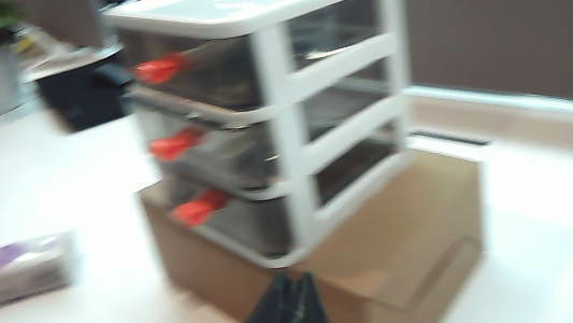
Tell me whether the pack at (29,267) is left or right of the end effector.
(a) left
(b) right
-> a
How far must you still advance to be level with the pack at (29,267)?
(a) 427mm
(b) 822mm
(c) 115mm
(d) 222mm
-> d
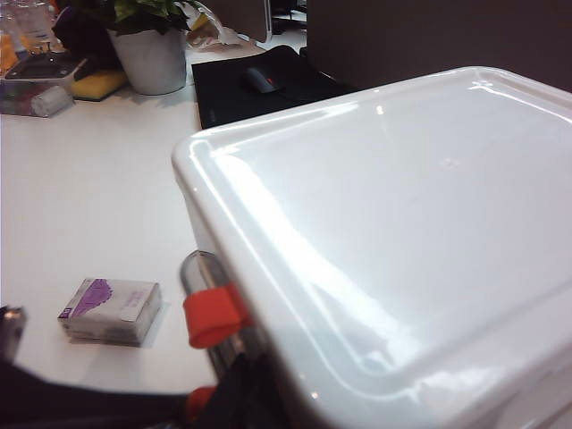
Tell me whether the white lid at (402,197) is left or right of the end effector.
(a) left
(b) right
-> b
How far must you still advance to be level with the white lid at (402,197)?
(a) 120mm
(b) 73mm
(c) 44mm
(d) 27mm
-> c
